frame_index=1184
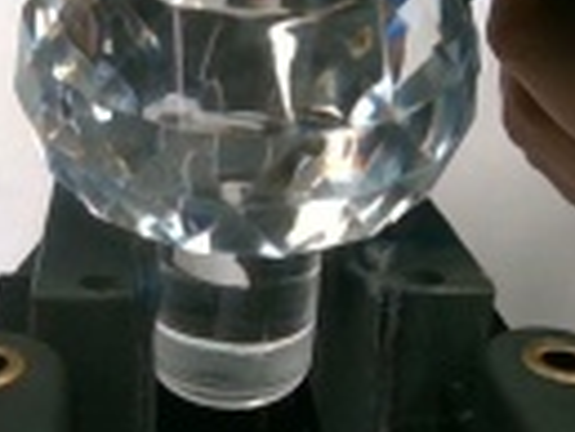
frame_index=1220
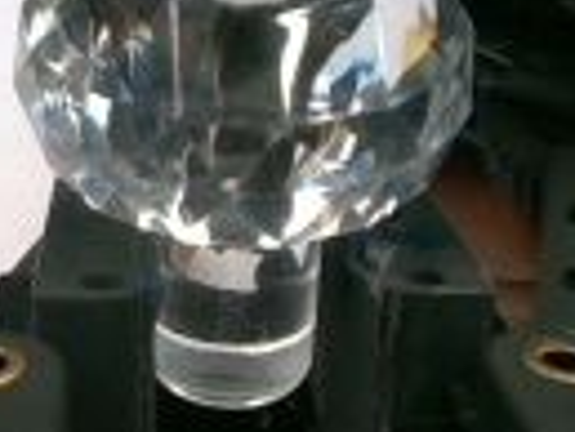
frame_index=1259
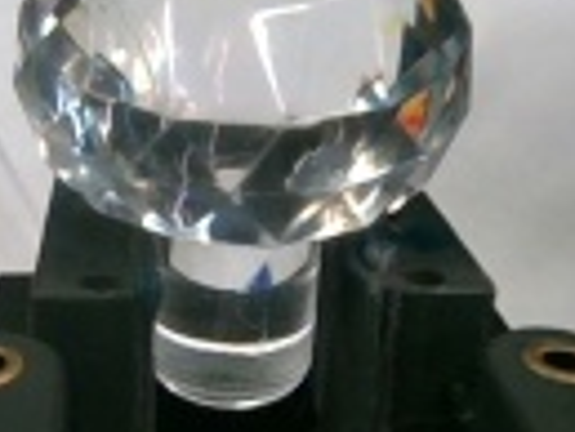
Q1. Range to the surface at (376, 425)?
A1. 9.1cm, roughly.

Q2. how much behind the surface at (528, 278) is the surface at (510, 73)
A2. Roughly 9.4cm farther from the camera.

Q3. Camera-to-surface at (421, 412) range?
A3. That's 9.1cm.

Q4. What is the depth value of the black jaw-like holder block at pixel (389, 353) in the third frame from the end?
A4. Looks like 8.8cm.

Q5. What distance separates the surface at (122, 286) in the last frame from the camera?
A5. It's about 8.4cm away.

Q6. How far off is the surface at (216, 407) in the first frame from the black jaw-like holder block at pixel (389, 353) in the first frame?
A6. It's about 2.2cm.

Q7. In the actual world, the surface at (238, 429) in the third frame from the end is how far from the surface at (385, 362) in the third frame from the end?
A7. I'd say 2.0cm.

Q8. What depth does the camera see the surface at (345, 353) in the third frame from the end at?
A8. 9.6cm or so.

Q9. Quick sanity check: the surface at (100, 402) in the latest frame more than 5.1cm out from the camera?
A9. yep

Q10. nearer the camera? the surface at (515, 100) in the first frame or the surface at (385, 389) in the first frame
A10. I'd say the surface at (385, 389) in the first frame.

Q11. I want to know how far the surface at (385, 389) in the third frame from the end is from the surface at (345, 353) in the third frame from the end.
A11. Looks like 0.8cm.

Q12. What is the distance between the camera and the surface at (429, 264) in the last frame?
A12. About 9.4cm.

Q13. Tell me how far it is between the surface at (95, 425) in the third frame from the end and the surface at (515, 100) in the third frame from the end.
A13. approx 11.8cm

